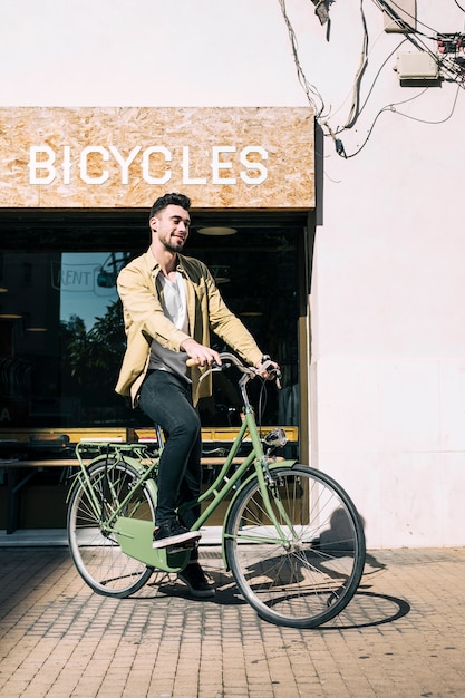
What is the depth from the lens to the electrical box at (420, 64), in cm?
801.6
